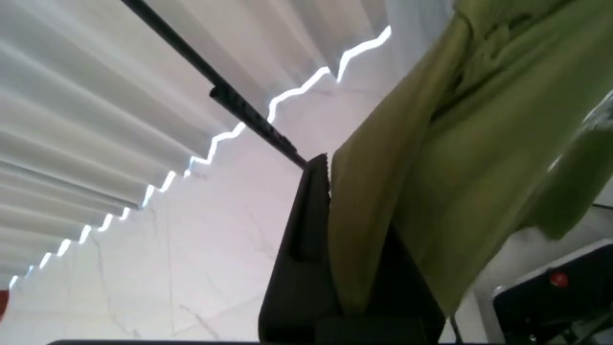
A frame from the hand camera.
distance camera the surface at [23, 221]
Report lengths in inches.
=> About 63.7in
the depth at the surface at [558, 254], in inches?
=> About 25.3in
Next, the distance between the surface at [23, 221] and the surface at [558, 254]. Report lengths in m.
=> About 2.231m
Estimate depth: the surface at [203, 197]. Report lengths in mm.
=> About 1537mm
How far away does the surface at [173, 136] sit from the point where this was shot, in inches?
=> About 58.4in
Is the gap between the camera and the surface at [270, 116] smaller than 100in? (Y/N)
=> Y
